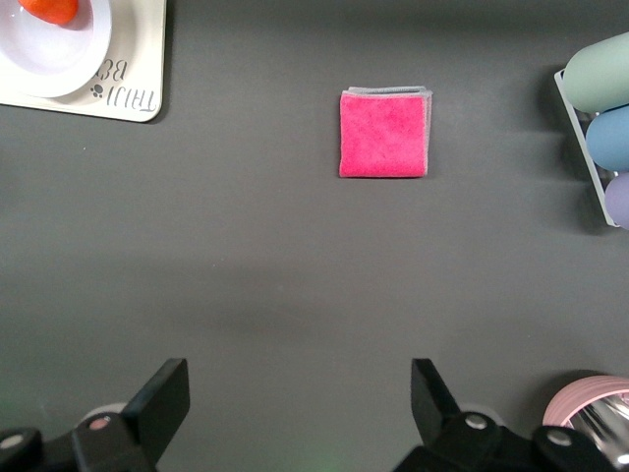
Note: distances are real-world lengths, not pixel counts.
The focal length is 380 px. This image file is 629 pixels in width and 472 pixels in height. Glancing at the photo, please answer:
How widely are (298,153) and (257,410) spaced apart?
1.412ft

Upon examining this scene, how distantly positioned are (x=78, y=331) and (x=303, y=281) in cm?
41.1

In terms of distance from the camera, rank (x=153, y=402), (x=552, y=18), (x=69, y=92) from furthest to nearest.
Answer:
(x=69, y=92)
(x=552, y=18)
(x=153, y=402)

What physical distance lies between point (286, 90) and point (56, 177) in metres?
0.402

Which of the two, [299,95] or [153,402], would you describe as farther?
[299,95]

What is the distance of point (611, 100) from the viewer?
16.45 inches

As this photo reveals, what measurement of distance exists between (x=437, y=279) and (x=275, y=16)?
442mm

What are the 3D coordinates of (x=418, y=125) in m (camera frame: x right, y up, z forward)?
(0.135, 0.151, 0.511)

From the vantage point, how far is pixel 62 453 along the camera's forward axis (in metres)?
0.102

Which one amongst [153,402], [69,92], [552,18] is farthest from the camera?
[69,92]

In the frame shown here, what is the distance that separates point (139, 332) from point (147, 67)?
0.425 metres

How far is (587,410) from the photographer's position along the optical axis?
0.524 m

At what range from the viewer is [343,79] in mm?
529

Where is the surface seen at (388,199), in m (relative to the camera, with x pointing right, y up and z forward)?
(0.103, 0.055, 0.552)

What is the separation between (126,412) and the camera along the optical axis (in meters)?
0.117

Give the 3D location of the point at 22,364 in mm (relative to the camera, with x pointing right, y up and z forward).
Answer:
(-536, -230, 683)

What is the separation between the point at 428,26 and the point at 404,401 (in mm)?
554

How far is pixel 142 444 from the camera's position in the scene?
4.57 inches

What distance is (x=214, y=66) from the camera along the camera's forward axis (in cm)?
54.8

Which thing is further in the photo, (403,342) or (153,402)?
(403,342)

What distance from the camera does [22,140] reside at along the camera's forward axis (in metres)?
0.608

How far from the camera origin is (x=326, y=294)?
23.21 inches

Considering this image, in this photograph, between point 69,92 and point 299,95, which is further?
point 69,92
